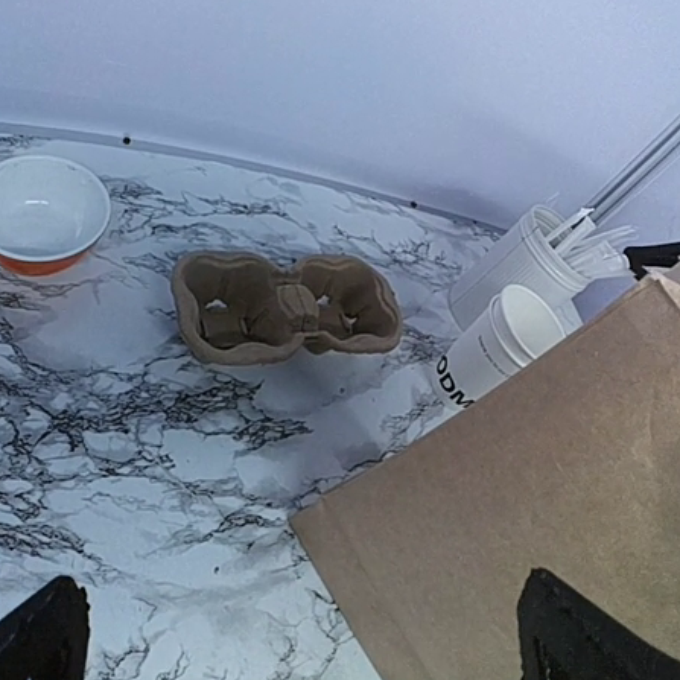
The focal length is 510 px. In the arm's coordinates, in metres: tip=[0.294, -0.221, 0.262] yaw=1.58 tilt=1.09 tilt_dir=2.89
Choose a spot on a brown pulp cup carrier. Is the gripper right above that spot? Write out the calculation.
Brown pulp cup carrier: pixel (248, 312)
Where the gripper would land: (128, 628)
Offset right in the image ≈ 0.069 m
Offset up in the image ≈ 0.265 m
Image right, in the arm's axes = (cos(yaw), sin(yaw)) = (cos(1.58), sin(1.58)) = (-0.009, 1.000)
Image up, in the arm's axes = (-sin(yaw), cos(yaw)) = (-1.000, -0.009)
Move = offset right · image right + offset up · image up = 0.069 · (-0.009, 1.000) + 0.265 · (-1.000, -0.009) = (-0.266, 0.067) m
Target = tip + move = (0.294, -0.221) + (-0.266, 0.067) = (0.028, -0.154) m
Length of the move = √((-0.266)² + 0.067²) = 0.274 m
Lined up (within 0.02 m)? 0.274 ≥ 0.02, so no
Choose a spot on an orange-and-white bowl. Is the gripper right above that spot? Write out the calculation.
Orange-and-white bowl: pixel (38, 210)
Where the gripper would land: (128, 628)
Offset right in the image ≈ -0.131 m
Offset up in the image ≈ 0.305 m
Image right, in the arm's axes = (cos(yaw), sin(yaw)) = (cos(1.58), sin(1.58)) = (-0.009, 1.000)
Image up, in the arm's axes = (-sin(yaw), cos(yaw)) = (-1.000, -0.009)
Move = offset right · image right + offset up · image up = -0.131 · (-0.009, 1.000) + 0.305 · (-1.000, -0.009) = (-0.304, -0.134) m
Target = tip + move = (0.294, -0.221) + (-0.304, -0.134) = (-0.010, -0.355) m
Length of the move = √((-0.304)² + (-0.134)²) = 0.332 m
Lined up (within 0.02 m)? 0.332 ≥ 0.02, so no
